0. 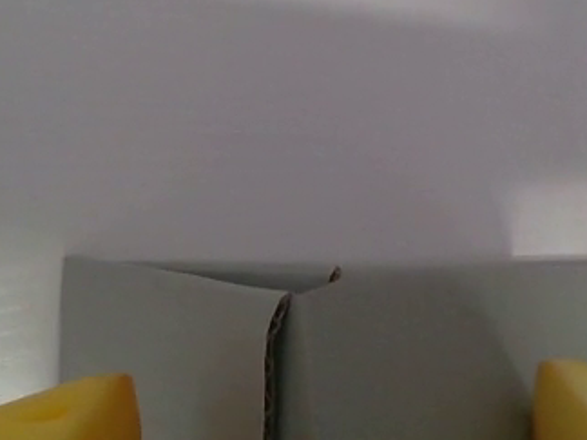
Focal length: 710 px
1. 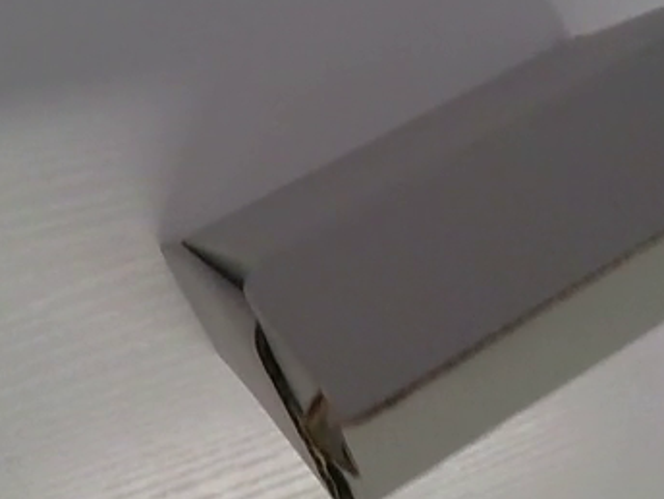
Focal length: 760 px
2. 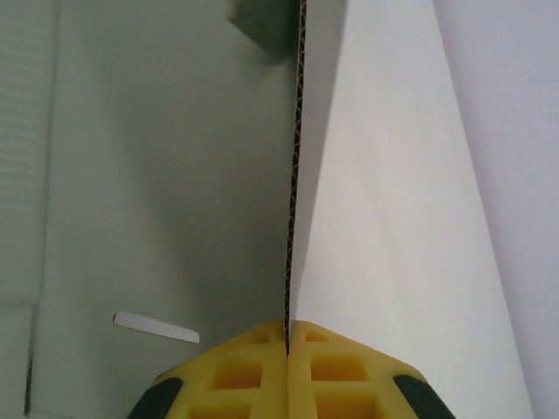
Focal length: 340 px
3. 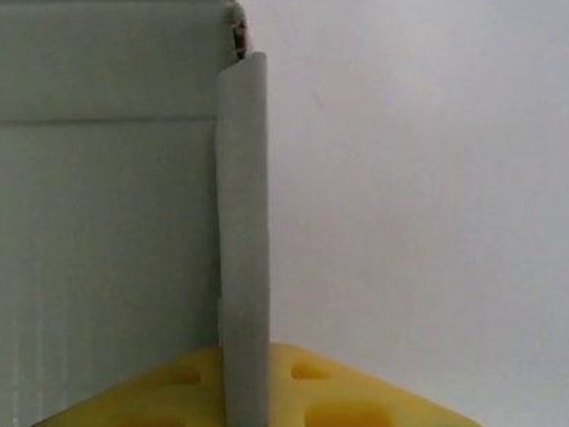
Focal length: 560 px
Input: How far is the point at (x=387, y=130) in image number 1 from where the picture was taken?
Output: 9.4in.
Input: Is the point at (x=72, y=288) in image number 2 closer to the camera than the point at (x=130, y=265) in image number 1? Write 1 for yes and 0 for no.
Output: 1
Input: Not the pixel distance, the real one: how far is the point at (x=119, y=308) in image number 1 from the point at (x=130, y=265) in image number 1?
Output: 0.5in.
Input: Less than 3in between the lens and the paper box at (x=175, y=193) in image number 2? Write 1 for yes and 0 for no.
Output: 0
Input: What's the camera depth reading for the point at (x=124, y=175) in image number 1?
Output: 8.3in.
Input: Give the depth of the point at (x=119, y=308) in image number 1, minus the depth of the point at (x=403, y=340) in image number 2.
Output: -4.0in.
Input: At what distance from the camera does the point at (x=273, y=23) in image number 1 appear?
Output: 8.8in.
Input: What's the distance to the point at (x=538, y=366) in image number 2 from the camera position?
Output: 17.9in.
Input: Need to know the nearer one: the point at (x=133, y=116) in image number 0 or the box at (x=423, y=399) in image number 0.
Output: The box at (x=423, y=399) in image number 0.
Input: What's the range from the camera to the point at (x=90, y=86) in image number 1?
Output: 8.1in.
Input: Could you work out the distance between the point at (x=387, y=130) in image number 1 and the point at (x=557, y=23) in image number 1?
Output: 2.8in.
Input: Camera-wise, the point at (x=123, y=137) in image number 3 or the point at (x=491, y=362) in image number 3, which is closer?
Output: The point at (x=123, y=137) in image number 3.
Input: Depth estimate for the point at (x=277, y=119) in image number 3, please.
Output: 4.8in.
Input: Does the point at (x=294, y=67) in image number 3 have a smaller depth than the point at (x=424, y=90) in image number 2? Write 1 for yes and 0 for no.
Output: 1
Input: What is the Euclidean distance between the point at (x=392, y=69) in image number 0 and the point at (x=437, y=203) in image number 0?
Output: 1.8in.
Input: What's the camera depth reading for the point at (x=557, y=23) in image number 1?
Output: 10.1in.
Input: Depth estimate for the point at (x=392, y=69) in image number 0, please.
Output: 8.5in.
